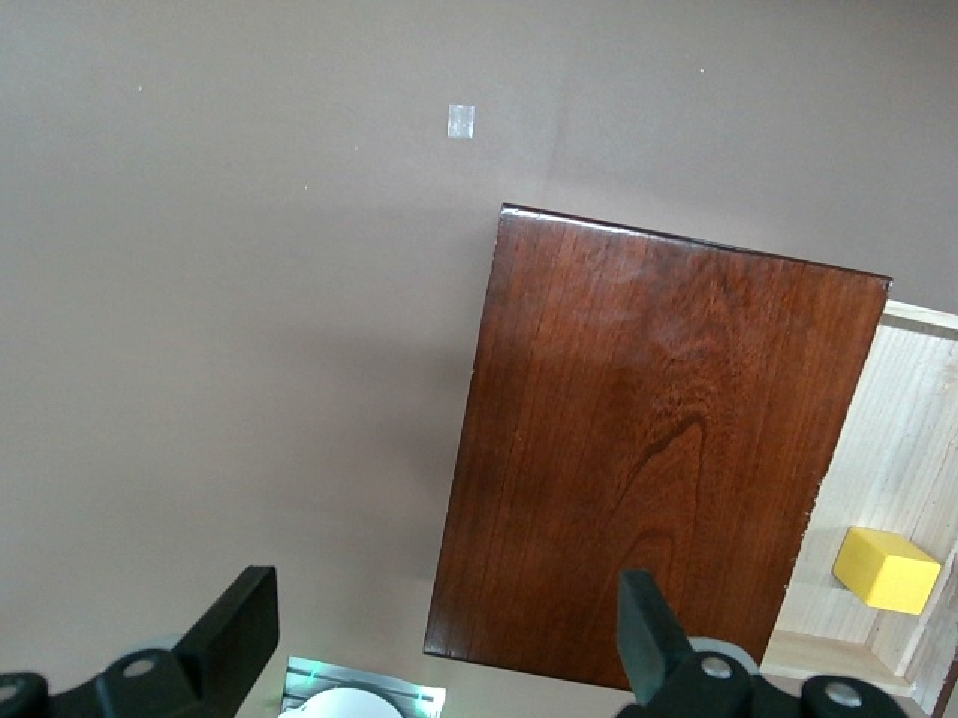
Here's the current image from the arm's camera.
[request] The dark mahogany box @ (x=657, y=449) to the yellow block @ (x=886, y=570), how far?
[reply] 0.246 m
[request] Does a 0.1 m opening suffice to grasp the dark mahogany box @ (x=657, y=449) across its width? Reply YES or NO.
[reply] NO
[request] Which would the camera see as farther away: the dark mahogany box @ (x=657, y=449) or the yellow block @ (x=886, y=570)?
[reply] the yellow block
